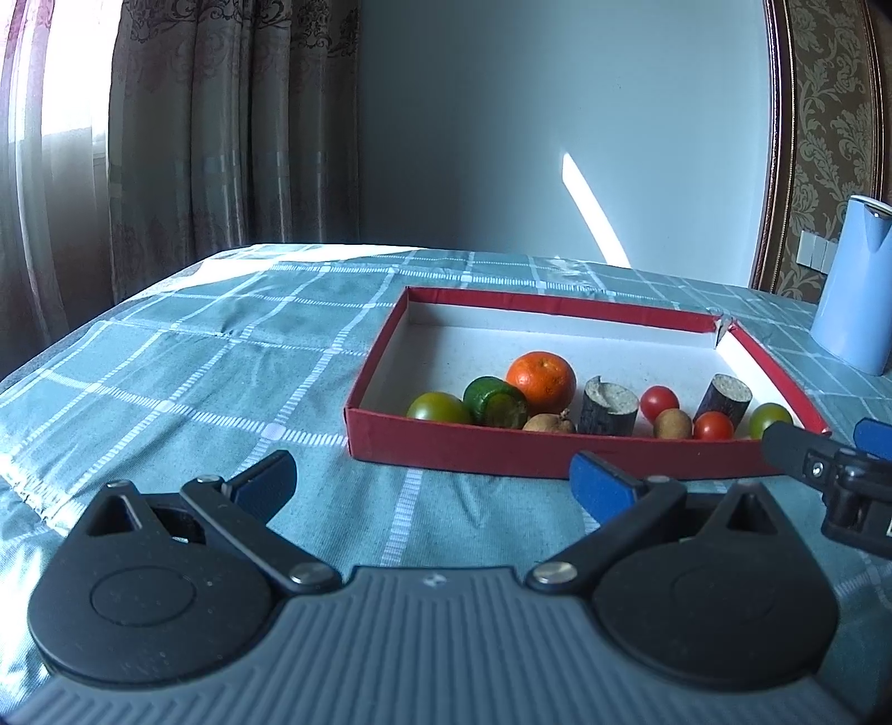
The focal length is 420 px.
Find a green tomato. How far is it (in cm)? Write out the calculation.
Pixel: (432, 406)
Edge pixels: (412, 403), (468, 410)
Size in pixels = √((468 - 412)² + (410 - 403)²) = 56 px
Actual size ≈ 3.0 cm
Distance from the camera = focal length · actual size / size in pixels = 420 · 3.0 / 56 = 22.5 cm
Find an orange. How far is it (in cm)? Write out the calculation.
Pixel: (543, 376)
Edge pixels: (524, 354), (564, 409)
Size in pixels = √((564 - 524)² + (409 - 354)²) = 68 px
Actual size ≈ 4.2 cm
Distance from the camera = focal length · actual size / size in pixels = 420 · 4.2 / 68 = 25.9 cm
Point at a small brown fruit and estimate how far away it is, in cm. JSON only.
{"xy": [673, 424], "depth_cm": 21.7}
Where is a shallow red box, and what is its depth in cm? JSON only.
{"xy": [441, 338], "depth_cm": 34.9}
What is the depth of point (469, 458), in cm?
20.4
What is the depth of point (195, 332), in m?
0.35
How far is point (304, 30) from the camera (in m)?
0.89
